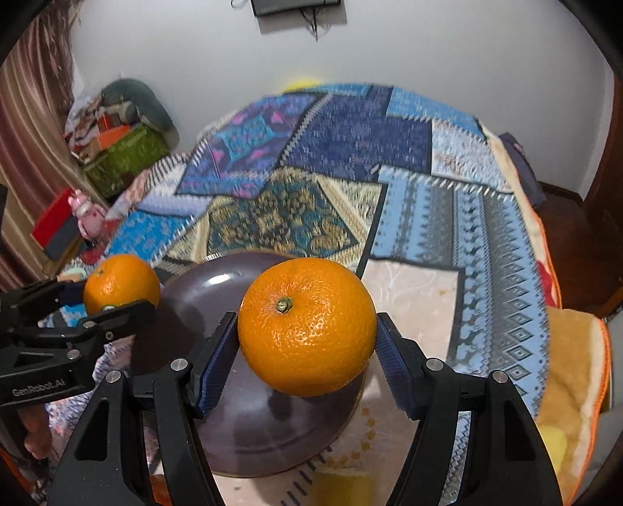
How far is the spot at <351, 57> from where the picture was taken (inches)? About 32.5 in.
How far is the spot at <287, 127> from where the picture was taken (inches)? About 14.2 in.
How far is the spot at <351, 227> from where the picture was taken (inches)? About 9.8 in.
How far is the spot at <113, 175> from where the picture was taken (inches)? About 40.3 in.
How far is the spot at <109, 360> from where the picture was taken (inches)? About 6.9 in.
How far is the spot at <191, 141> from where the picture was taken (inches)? About 51.8 in.
